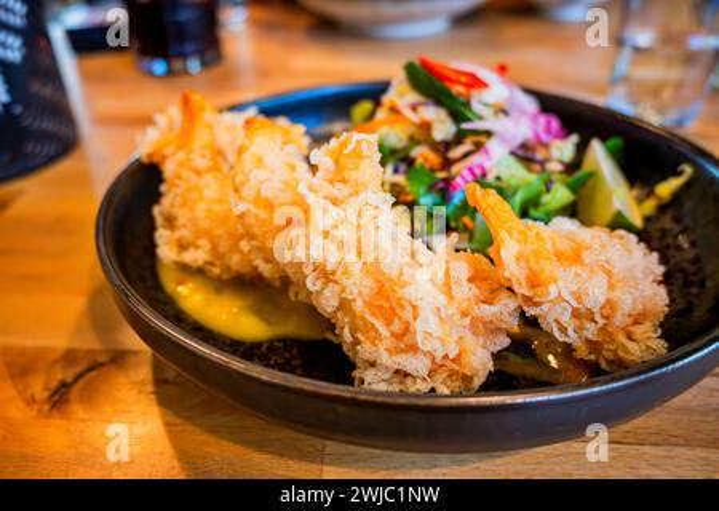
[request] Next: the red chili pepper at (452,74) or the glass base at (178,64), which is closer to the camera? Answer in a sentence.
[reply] The red chili pepper at (452,74) and the glass base at (178,64) differ in depth, and the closer of them is the red chili pepper.
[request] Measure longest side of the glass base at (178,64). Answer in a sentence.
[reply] Along its longest axis, the glass base at (178,64) measures 0.064 meters.
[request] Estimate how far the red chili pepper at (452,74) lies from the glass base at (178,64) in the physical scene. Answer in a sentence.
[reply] The estimated distance from the red chili pepper at (452,74) to the glass base at (178,64) is 0.318 meters.
